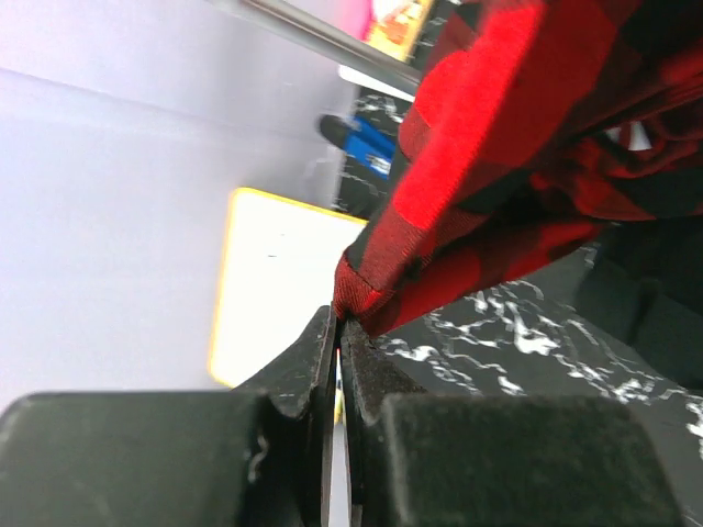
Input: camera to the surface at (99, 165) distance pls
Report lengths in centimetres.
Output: around 48.4 cm
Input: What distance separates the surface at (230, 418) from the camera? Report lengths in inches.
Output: around 1.3 in
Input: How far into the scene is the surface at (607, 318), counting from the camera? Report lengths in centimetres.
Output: around 31.1 cm
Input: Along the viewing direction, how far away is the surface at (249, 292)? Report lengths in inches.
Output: around 23.6 in
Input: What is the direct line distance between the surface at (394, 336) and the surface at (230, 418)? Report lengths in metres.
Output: around 0.512 m
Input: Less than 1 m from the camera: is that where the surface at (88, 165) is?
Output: yes
